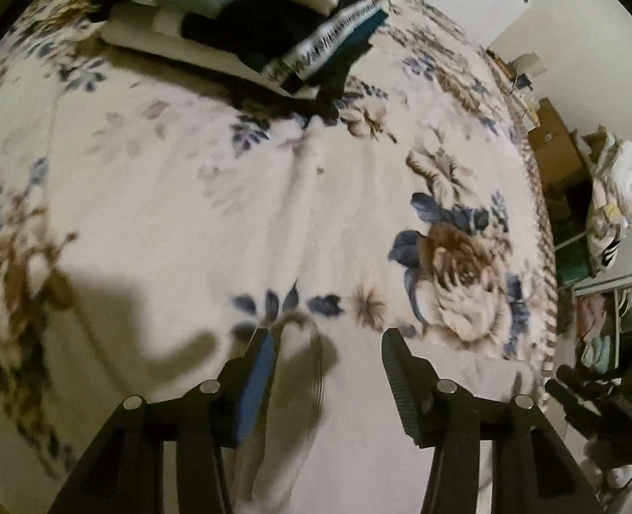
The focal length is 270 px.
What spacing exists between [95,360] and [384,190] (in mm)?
277

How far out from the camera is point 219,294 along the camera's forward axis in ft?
0.570

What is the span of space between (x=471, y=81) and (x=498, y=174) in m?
0.317

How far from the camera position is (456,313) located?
0.253 meters

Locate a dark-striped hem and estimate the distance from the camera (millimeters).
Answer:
[317, 383], 166 millimeters

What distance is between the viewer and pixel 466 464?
0.140 feet

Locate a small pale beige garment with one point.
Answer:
(350, 428)

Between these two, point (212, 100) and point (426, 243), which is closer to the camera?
point (212, 100)

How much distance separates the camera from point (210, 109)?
0.198m

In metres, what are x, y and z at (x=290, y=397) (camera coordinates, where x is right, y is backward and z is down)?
(-0.016, -0.158, 0.089)

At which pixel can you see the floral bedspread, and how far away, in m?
(182,210), 0.174 m

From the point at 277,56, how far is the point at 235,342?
21.0 centimetres

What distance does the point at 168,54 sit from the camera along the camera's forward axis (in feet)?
0.558

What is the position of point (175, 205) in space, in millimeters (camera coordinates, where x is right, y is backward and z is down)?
(-98, -172, -36)

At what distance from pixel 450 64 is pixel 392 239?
54.2cm

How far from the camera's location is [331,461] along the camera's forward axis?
151 millimetres

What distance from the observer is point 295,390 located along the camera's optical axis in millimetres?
160

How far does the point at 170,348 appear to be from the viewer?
0.151m

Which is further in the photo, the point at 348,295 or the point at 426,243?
the point at 426,243

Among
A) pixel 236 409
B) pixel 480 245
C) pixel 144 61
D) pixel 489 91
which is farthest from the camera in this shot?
pixel 489 91
